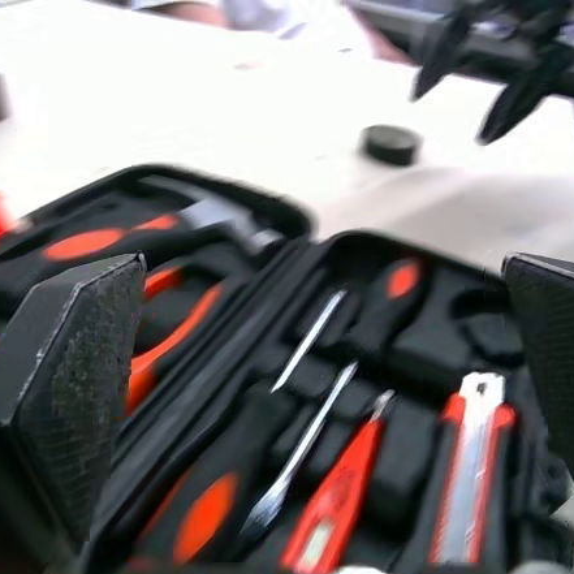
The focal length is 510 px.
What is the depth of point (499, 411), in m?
0.205
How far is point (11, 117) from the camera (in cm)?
44.4
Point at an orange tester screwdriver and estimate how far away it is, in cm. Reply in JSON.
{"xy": [319, 539], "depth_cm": 16.7}
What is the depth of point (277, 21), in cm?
90.0
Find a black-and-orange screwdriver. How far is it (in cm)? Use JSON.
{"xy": [464, 487], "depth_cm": 18.0}
